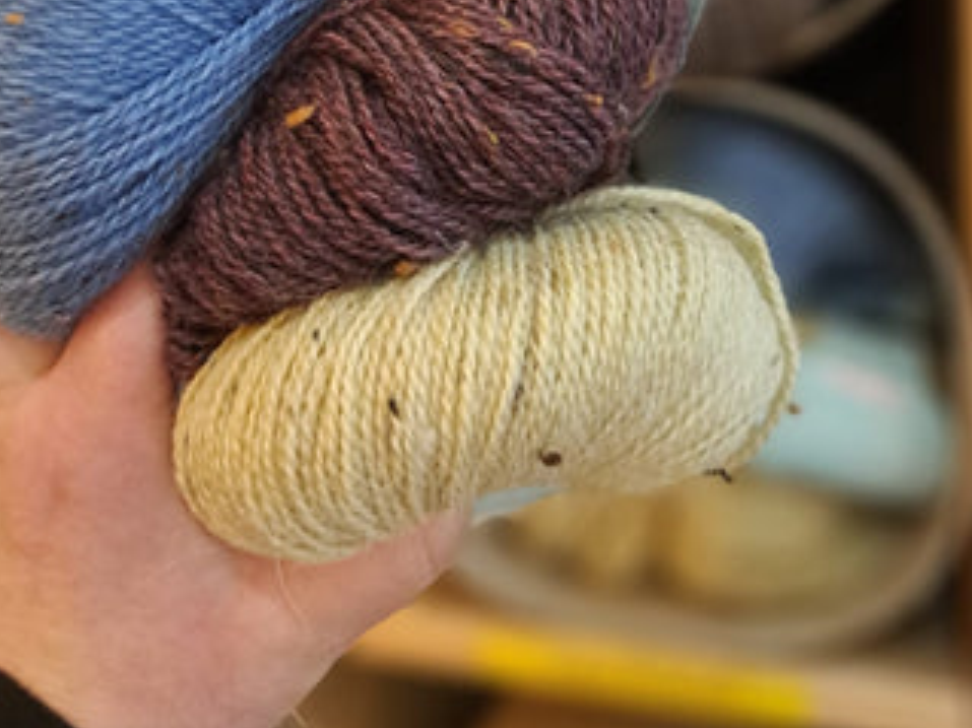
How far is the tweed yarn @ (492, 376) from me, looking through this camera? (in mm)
Approximately 331 millimeters.

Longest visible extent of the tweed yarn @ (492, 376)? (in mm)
Approximately 107 millimeters.

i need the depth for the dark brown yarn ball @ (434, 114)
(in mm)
Approximately 338 millimeters.

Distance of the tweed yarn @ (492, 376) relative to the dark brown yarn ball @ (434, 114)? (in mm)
Approximately 46 millimeters.

